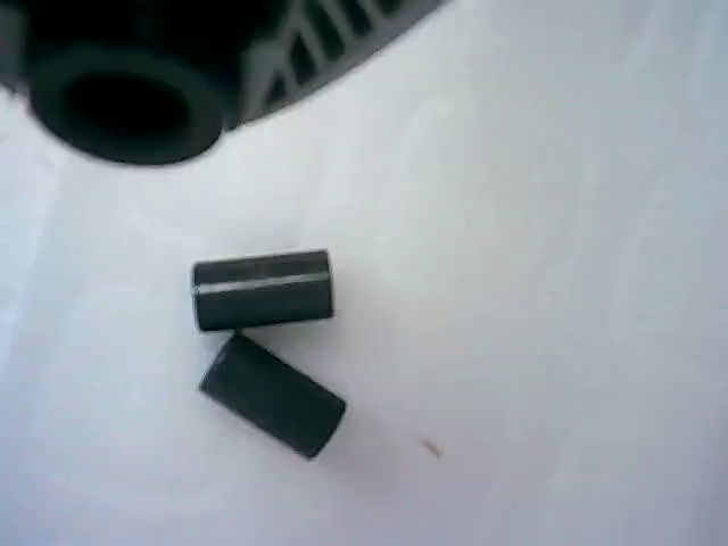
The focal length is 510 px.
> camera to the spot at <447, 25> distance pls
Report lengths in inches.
The spot at <447, 25> sits 13.8 inches from the camera.
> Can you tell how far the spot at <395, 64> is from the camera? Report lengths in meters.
From the viewpoint of this photo, the spot at <395, 64> is 0.341 meters away.
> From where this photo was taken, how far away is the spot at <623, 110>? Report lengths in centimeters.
In this image, the depth of the spot at <623, 110> is roughly 35.4 centimeters.
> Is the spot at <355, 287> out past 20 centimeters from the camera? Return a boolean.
true
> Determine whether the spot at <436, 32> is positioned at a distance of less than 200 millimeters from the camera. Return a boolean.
false
